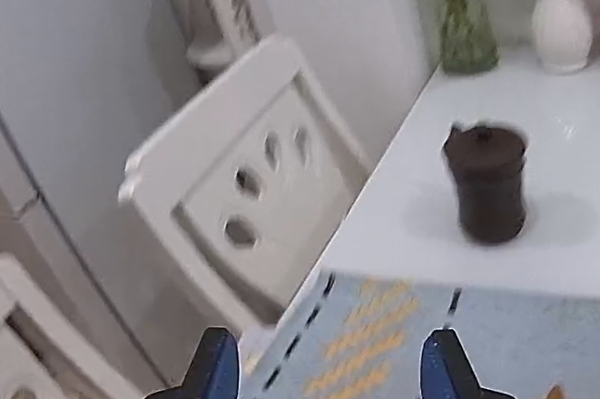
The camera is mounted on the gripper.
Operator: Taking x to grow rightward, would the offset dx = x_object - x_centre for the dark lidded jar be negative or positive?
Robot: Positive
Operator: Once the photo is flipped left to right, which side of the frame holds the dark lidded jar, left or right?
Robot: Left
